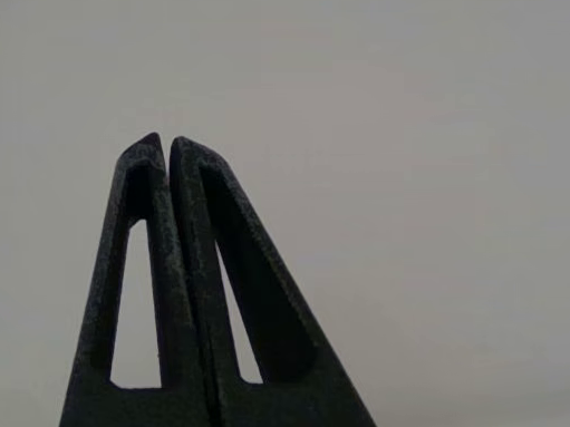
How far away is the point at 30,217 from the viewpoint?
8.40 inches

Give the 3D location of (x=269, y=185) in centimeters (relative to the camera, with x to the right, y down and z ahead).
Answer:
(-0.6, -0.9, 23.1)

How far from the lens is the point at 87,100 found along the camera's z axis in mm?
242

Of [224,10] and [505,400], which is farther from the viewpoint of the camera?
[224,10]

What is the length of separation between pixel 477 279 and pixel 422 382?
0.04m

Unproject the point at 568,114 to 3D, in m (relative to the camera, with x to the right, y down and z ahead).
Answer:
(0.090, -0.033, 0.261)

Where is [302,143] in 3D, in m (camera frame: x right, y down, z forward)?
(0.005, -0.023, 0.242)

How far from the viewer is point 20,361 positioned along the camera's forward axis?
0.615 feet

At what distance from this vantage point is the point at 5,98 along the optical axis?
0.24 meters

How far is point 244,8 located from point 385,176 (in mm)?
90

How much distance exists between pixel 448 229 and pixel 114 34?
0.14 meters

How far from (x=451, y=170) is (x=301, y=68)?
6.2cm

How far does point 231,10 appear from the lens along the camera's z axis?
0.904 feet

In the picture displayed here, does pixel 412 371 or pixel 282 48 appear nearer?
pixel 412 371

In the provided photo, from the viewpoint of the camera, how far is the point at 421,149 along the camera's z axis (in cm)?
24.5

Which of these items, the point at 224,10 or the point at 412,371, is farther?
the point at 224,10

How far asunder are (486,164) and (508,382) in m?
0.07

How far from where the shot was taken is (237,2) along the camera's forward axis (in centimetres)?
27.8

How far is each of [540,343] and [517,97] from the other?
91 mm

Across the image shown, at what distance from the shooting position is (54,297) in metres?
0.20

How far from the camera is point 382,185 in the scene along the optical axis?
23.6 cm
